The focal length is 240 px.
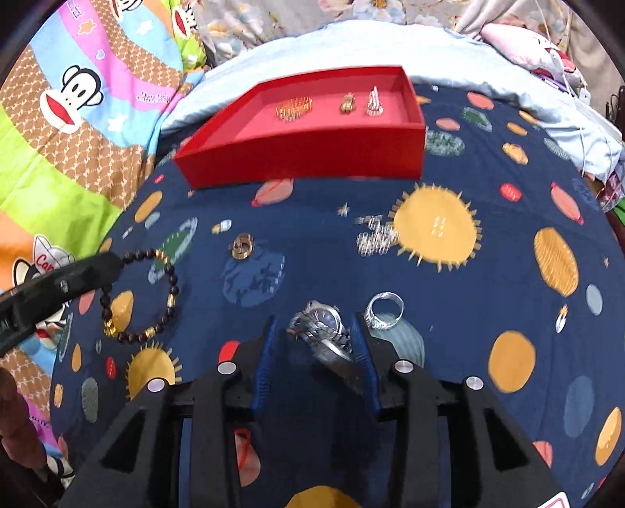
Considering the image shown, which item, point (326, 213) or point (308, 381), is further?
point (326, 213)

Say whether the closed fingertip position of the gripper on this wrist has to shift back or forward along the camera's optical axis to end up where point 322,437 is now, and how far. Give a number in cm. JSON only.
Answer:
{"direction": "back", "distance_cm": 2.7}

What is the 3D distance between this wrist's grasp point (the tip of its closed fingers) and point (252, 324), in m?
0.04

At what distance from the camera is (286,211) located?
0.19 meters

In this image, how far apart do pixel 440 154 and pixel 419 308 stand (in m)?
0.16

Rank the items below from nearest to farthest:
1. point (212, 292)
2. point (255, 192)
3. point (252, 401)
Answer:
1. point (252, 401)
2. point (212, 292)
3. point (255, 192)

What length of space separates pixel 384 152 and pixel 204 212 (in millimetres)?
175

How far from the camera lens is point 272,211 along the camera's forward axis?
197 mm

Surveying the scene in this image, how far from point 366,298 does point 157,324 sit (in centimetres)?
15.2

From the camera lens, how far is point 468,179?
168mm

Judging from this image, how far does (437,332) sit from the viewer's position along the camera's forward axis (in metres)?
0.12

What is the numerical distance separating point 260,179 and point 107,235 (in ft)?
0.91

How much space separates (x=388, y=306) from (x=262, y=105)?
0.39 meters

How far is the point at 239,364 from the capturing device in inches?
3.15

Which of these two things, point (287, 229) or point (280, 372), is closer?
point (280, 372)

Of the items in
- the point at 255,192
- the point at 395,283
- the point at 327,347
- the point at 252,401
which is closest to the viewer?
the point at 252,401

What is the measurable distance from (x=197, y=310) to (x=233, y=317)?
0.109 ft

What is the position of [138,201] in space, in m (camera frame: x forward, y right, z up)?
(0.296, -0.274, 0.096)

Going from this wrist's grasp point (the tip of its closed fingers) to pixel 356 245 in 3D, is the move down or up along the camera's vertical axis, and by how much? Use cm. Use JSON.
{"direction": "up", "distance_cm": 4.9}

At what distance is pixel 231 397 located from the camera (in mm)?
66

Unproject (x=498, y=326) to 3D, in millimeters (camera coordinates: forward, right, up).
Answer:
(108, 108, -37)

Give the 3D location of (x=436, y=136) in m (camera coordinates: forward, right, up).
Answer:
(0.210, 0.131, 0.136)

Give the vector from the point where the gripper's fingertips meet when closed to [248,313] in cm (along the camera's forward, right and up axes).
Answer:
(2.3, -4.4, 0.4)

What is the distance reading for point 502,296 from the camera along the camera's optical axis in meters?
0.12

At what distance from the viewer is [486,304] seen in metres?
0.12

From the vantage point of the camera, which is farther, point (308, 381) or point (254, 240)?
point (254, 240)

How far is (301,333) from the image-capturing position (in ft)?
0.43
